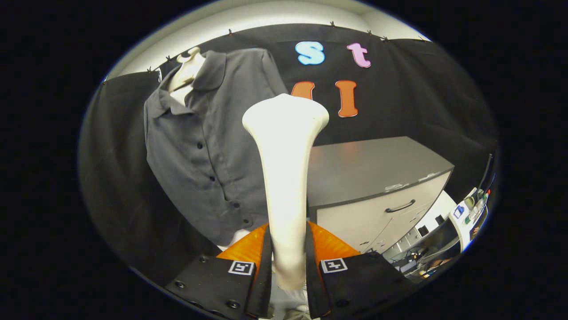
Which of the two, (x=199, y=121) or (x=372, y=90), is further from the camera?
(x=372, y=90)

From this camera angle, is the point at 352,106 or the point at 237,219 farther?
the point at 352,106

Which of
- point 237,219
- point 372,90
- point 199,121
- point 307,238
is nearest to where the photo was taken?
point 307,238

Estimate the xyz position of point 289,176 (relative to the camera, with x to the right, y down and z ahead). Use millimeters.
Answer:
(1, 13, 117)

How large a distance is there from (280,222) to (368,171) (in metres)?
0.370

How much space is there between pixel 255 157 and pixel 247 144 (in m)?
0.041

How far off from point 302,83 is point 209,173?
85.3 centimetres

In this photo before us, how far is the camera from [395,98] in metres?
0.890

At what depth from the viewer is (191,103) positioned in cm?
25.9

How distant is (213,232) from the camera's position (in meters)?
0.429

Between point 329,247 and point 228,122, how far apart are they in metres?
0.326

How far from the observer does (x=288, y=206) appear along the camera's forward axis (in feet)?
0.371

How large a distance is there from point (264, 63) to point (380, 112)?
1152mm

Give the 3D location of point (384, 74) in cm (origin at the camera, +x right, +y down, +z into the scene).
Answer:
(85.5, -90.1, 78.4)

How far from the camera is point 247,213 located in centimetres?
39.4

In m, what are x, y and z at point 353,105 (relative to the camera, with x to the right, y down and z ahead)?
(0.511, -0.508, 0.939)

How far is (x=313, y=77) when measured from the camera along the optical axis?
0.798 metres

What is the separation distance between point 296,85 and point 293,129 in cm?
88.6

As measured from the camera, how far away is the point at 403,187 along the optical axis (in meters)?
0.282

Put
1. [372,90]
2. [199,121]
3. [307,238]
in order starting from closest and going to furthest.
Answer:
[307,238], [199,121], [372,90]

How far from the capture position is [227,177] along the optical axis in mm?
350

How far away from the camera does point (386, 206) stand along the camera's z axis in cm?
32.2
